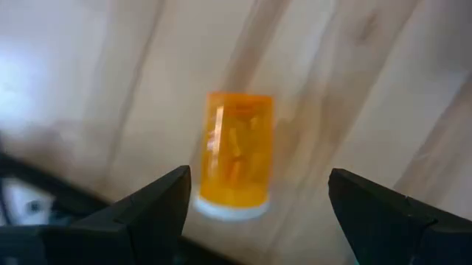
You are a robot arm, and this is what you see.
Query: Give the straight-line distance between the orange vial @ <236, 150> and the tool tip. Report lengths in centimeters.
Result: approximately 3.0 centimetres
